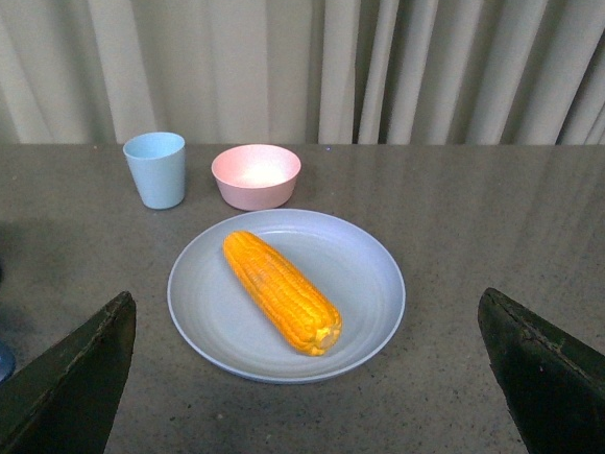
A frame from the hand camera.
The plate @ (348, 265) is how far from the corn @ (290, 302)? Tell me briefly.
About 120 mm apart.
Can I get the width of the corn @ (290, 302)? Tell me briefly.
It's about 49 mm across.
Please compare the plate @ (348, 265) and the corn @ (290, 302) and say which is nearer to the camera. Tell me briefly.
Closer: the corn
